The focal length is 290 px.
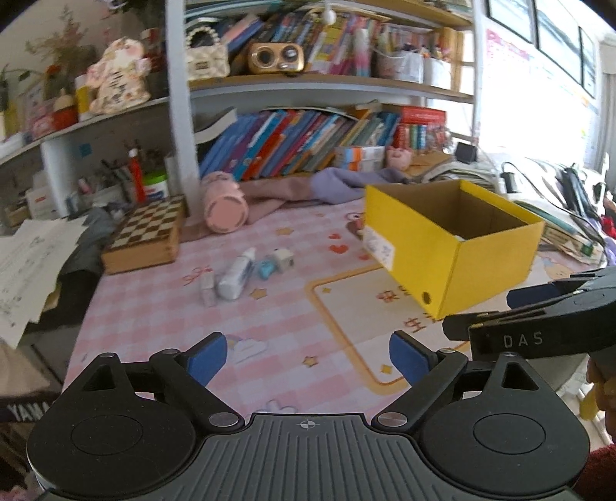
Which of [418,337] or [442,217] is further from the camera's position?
[442,217]

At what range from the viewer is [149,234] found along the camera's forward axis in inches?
19.31

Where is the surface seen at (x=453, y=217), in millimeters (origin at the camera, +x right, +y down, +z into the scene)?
(312, -104, 564)

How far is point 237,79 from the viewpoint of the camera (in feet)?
1.847

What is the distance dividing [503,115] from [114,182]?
6.157ft

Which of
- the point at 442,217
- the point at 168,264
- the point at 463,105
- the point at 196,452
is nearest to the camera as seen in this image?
the point at 196,452

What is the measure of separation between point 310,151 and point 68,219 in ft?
2.264

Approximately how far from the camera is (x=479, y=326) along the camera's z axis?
13.5 centimetres

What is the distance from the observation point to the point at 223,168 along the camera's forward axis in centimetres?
73.5

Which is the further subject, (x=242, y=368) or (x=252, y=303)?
(x=252, y=303)

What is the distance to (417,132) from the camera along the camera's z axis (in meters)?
0.898

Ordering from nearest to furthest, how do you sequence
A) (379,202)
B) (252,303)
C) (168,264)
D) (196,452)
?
1. (196,452)
2. (252,303)
3. (379,202)
4. (168,264)

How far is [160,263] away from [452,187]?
59.0cm

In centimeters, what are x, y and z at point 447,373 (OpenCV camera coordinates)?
(4.3, 3.4, 7.8)

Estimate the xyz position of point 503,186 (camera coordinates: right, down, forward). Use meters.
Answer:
(0.575, -0.237, 0.692)

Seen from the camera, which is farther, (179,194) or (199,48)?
(179,194)

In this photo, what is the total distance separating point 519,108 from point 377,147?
1.322m

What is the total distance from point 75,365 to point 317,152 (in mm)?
790

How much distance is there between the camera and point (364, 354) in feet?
1.038

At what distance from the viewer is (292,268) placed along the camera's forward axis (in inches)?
18.44

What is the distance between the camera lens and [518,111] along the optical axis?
4.025ft

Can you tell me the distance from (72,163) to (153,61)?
43.7 centimetres

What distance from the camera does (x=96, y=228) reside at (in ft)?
1.584
